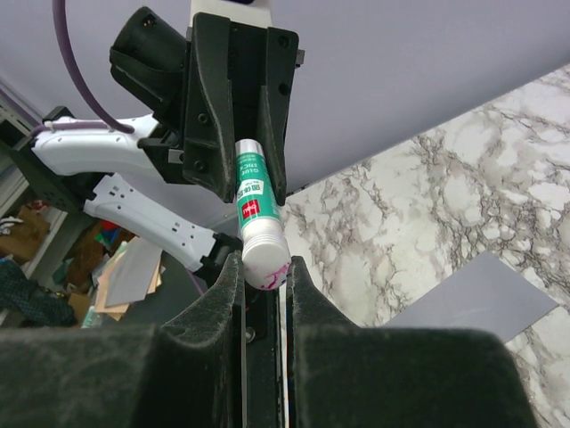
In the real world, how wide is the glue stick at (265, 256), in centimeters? Approximately 1.8 centimeters.
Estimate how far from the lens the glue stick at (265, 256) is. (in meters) Approximately 0.131 meters.
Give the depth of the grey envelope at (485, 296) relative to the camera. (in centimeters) Approximately 45.5 centimeters.
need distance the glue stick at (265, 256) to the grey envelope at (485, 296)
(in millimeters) Approximately 430 millimeters.
